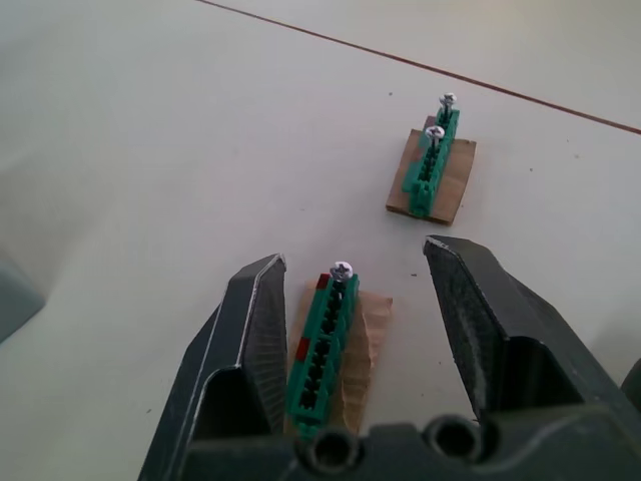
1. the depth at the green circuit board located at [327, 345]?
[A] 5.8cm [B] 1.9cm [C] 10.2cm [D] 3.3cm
C
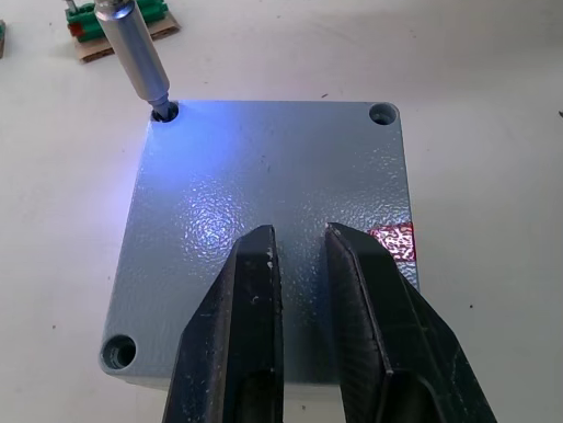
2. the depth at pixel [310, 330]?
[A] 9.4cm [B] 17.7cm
A
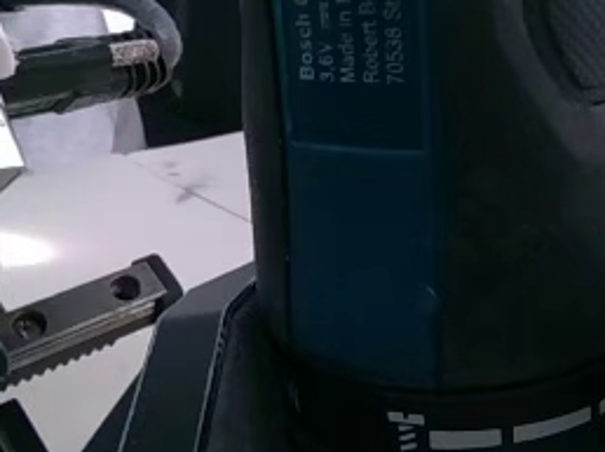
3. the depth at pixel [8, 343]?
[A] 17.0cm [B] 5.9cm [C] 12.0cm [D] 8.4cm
A
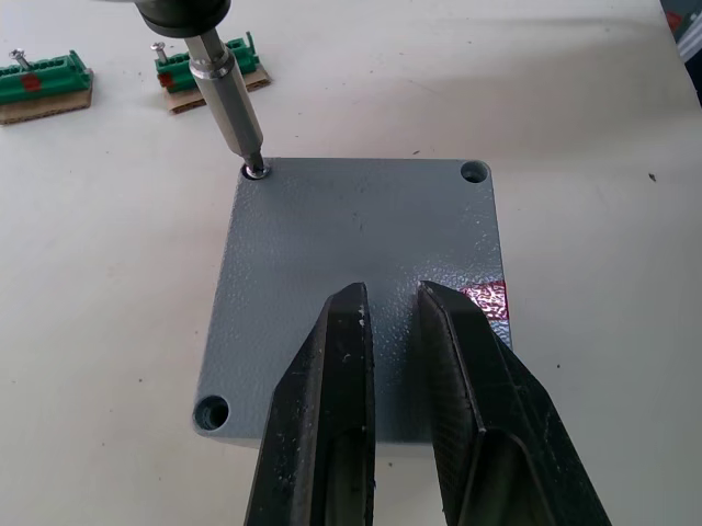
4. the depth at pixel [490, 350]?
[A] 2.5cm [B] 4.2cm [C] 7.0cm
C
